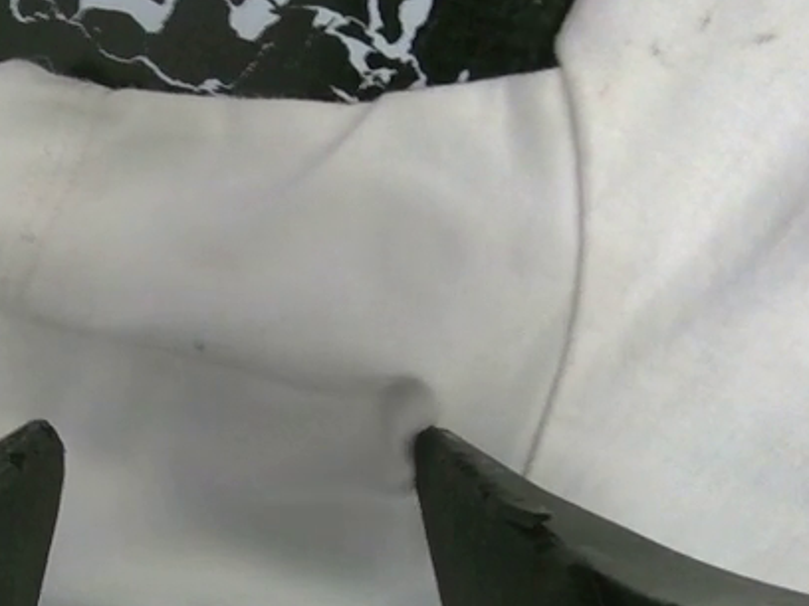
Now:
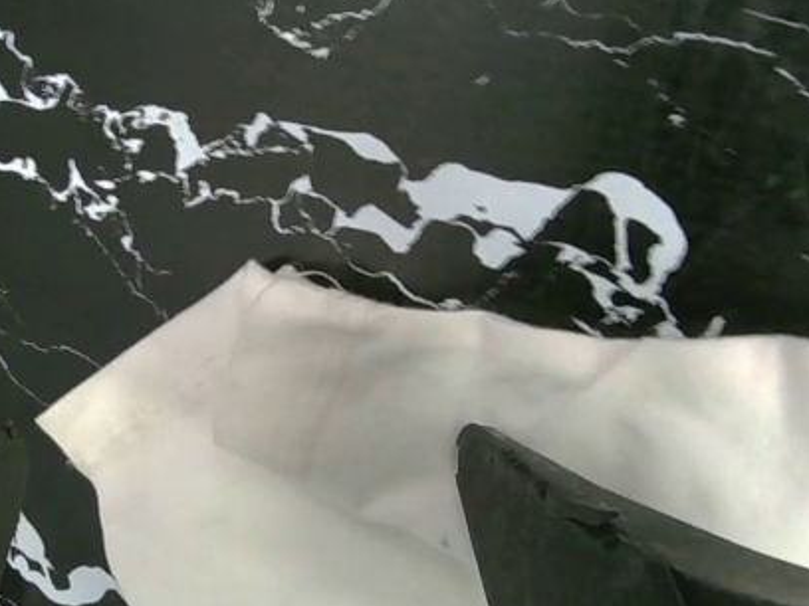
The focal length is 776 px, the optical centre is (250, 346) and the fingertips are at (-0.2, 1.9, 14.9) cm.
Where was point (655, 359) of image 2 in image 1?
[395, 115]
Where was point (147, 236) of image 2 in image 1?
out of view
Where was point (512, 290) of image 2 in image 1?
[270, 62]
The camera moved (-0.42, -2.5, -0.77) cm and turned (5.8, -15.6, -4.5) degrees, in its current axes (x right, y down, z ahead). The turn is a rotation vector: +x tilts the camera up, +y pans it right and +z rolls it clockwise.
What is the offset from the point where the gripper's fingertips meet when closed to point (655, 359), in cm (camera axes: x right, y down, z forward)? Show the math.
Same point in image 1: (395, 115)
Lens distortion: small
Corrected for the turn = (395, 115) rotated by (-5.8, 15.6, 4.5) degrees = (641, 202)
Shift in y = 202 − 359 = -157 px
Pixels from centre = 202 − 346 = -144 px
Depth = (focal length × move down − pixels from centre × move ahead) ÷ shift = (776 × (-2.5) − (-144) × (-0.77)) ÷ (-157) = (-1940 − 110.88) ÷ (-157) = -2050.88 ÷ (-157) = 13.1 cm
Right of the camera = (x − centre x) × depth ÷ focal length = (655 − 250) × 13.1 ÷ 776 = 6.8 cm
Down from the camera = (y − centre y) × depth ÷ focal length = (359 − 346) × 13.1 ÷ 776 = 0.2 cm
From the fingertips = (right, down, depth) − fingertips = (6.8, 0.2, 13.1) − (-0.2, 1.9, 14.9) = (7.0, -1.7, -1.8) cm
Between the fingers? no
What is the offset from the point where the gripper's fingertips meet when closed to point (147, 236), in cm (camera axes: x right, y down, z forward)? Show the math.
Same point in image 1: out of view, so can't triangulate
Estimated depth ≈ 19.5 cm
Right of the camera = (x − centre x) × depth ÷ focal length = (147 − 250) × 19.5 ÷ 776 = -2.6 cm
Down from the camera = (y − centre y) × depth ÷ focal length = (236 − 346) × 19.5 ÷ 776 = -2.8 cm
From the fingertips = (right, down, depth) − fingertips = (-2.6, -2.8, 19.5) − (-0.2, 1.9, 14.9) = (-2.4, -4.7, 4.6) cm
Between the fingers? no
